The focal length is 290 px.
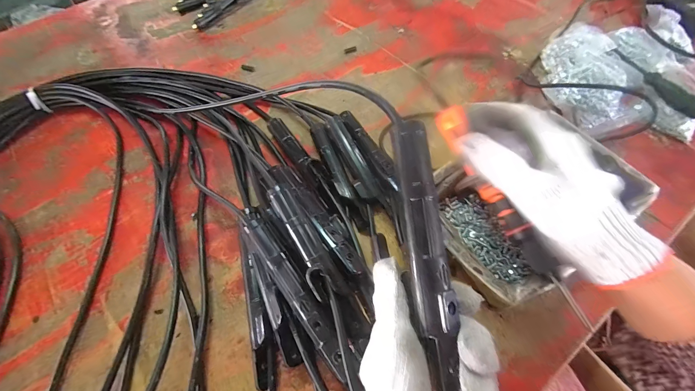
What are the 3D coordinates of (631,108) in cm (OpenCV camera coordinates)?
(47.3, -14.4, 48.8)

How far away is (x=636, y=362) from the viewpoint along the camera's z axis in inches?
9.56

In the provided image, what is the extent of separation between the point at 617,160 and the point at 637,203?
0.189 ft

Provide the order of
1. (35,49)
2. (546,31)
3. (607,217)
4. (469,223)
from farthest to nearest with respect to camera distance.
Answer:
(35,49) → (546,31) → (469,223) → (607,217)

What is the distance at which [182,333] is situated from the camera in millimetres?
361

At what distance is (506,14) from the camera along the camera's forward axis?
0.649 metres

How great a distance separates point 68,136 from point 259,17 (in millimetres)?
466

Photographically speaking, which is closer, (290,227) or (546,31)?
(290,227)

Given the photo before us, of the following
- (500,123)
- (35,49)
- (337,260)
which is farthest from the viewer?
(35,49)

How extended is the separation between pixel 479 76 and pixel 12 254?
0.804 metres

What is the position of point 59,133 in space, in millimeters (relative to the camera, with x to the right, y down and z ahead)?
(-531, -115, 540)

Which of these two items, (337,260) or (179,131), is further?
(179,131)

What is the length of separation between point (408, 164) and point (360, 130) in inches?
10.34

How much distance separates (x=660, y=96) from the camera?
1.560 feet

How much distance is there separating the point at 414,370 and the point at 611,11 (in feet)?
2.789

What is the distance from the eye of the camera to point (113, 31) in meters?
0.703

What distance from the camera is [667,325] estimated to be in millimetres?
193

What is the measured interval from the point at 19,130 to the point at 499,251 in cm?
82.7

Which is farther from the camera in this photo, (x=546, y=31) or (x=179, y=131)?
(x=546, y=31)

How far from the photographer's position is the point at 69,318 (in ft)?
1.242

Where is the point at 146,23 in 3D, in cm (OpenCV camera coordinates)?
(-48.3, -41.3, 70.3)

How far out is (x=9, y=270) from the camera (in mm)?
410

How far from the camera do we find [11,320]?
0.377 m
